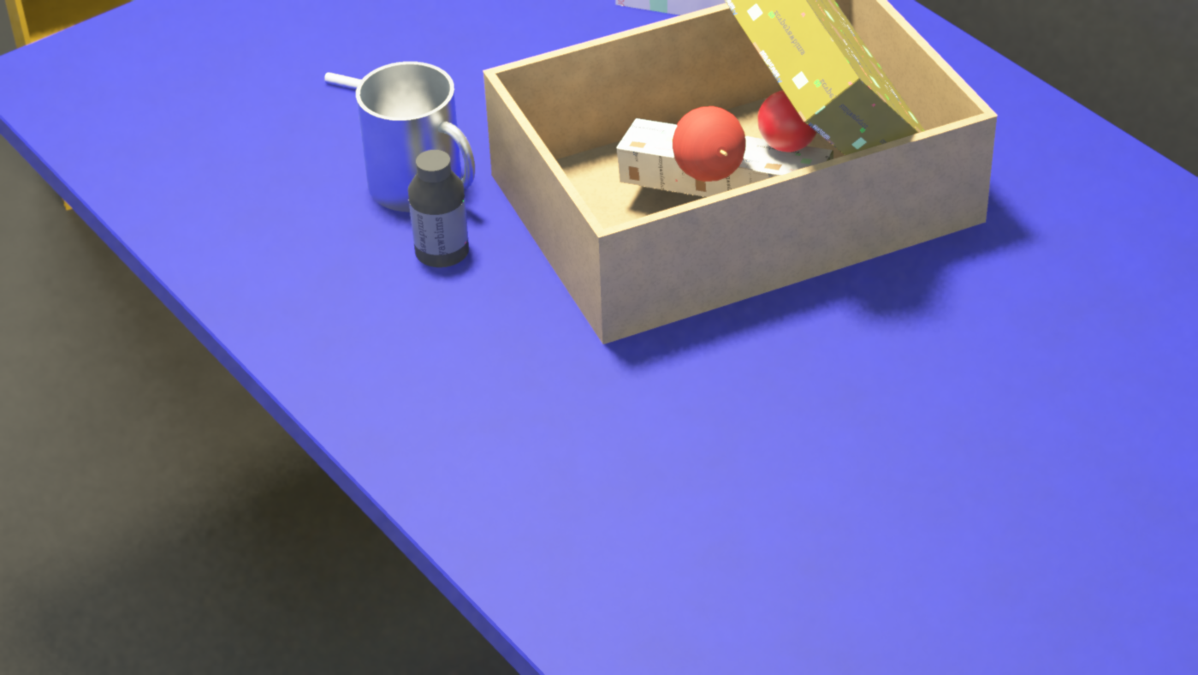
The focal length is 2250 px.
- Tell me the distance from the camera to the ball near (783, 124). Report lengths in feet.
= 6.4
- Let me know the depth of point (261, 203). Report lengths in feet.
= 6.9
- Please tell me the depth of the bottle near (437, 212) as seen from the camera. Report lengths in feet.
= 6.5
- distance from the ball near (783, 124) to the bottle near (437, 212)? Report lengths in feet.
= 1.0
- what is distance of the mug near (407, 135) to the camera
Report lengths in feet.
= 6.6
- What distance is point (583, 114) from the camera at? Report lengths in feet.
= 6.9
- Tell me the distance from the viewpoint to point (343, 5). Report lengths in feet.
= 7.7
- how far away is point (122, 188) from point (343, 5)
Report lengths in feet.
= 1.1
